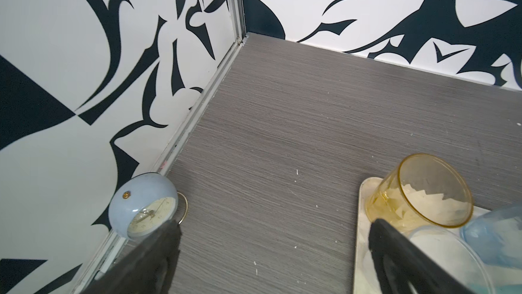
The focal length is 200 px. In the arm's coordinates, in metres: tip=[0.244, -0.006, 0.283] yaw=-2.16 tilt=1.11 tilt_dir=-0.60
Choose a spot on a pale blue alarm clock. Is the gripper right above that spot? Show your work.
Pale blue alarm clock: pixel (142, 205)
Spot straight below the gripper: (266, 264)
Error right in the picture ≈ -0.172 m
Error up in the picture ≈ 0.059 m
Picture right, in the arm's axes = (cos(yaw), sin(yaw)) = (cos(-2.16), sin(-2.16)) = (-0.556, -0.831)
Picture up, in the arm's axes = (-sin(yaw), cos(yaw)) = (0.831, -0.556)
Move = error right * picture right + error up * picture up = -0.172 * (-0.556, -0.831) + 0.059 * (0.831, -0.556) = (0.145, 0.110) m
New position = tip + move = (0.244, -0.006) + (0.145, 0.110) = (0.389, 0.104) m
Length of the move = sqrt(0.145^2 + 0.110^2) = 0.182 m
Lined up (within 0.02 m)? 0.182 >= 0.02, so no
